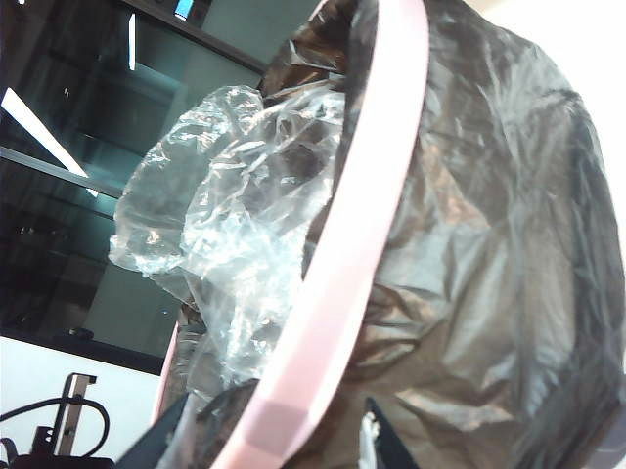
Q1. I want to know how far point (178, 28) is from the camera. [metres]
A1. 2.740

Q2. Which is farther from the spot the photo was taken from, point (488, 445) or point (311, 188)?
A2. point (311, 188)

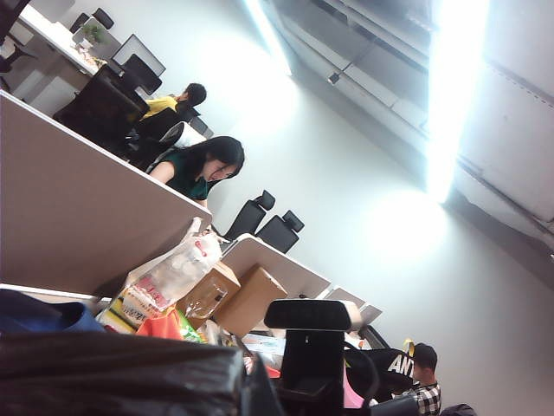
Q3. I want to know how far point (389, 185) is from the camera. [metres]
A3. 5.236

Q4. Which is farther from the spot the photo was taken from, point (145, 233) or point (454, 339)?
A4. point (454, 339)

